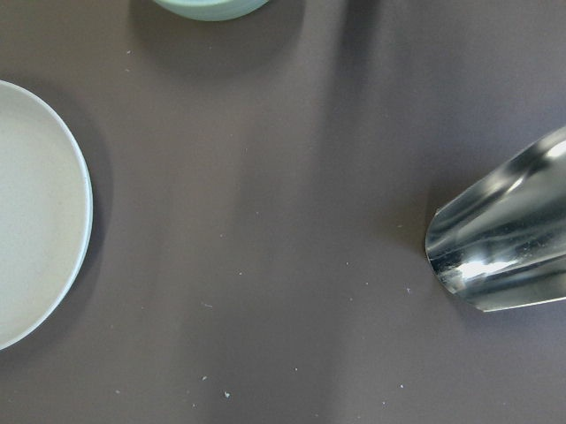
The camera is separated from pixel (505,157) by 27.2 cm.
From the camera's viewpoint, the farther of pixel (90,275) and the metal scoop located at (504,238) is pixel (90,275).
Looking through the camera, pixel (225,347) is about 28.5 cm away.
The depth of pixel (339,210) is 28.3 cm.
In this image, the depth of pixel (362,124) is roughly 28.5 cm.
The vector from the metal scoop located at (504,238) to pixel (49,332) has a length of 32.3 cm.
